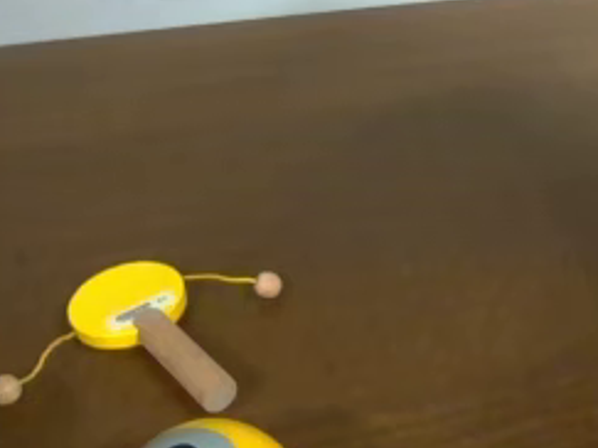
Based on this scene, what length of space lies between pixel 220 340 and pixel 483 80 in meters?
0.26

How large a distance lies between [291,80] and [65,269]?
20.5 cm

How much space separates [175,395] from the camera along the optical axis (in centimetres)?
32.3

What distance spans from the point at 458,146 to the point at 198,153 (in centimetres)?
14.8

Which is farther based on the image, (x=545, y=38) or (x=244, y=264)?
(x=545, y=38)

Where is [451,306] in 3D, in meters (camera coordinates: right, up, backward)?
(0.067, -0.036, -0.345)

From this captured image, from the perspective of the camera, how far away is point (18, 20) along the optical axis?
598mm

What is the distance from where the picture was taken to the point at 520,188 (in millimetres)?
408

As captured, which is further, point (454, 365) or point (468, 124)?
point (468, 124)

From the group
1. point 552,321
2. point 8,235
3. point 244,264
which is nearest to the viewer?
point 552,321

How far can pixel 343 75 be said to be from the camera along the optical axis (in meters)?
0.53

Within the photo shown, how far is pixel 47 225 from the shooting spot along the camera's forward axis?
42.3 cm

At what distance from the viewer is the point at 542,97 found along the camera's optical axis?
48.1 cm

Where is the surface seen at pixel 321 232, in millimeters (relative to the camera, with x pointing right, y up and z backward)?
(12, -4, -396)

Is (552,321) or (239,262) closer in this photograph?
(552,321)

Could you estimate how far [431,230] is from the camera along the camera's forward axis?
38.9 cm

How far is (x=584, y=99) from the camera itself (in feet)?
1.55

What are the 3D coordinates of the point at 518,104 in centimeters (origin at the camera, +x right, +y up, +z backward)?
(13.4, 7.3, -47.5)

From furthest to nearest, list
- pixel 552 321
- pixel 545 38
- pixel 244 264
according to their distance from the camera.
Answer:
pixel 545 38 > pixel 244 264 > pixel 552 321

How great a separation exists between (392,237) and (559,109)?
0.518 feet

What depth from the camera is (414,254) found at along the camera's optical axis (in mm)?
375

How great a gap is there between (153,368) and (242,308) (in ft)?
0.15

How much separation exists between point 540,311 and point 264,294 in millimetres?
121
